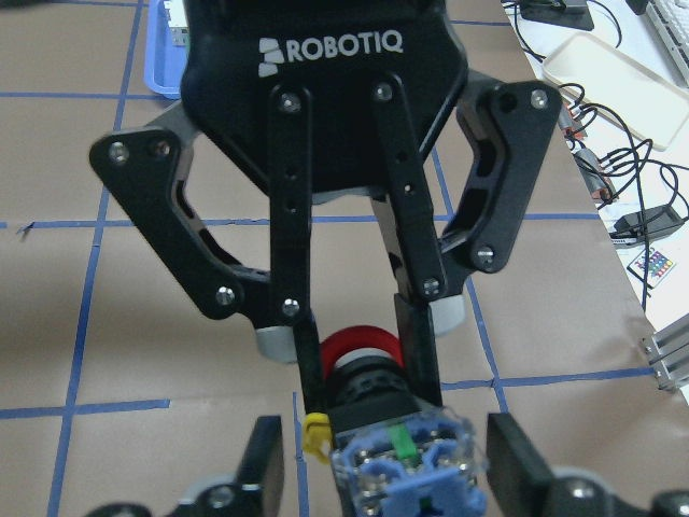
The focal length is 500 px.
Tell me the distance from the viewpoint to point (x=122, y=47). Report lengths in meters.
Roughly 0.826 meters.
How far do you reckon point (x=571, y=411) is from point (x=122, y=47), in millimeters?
Looks like 861 millimeters.
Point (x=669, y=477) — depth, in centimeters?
The camera is 56.2 centimeters from point (x=669, y=477).
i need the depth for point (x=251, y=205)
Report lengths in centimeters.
I'd say 69.0 centimeters.
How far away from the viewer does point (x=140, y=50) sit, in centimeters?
Approximately 83.0 centimeters.
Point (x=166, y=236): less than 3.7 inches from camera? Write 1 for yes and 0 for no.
0
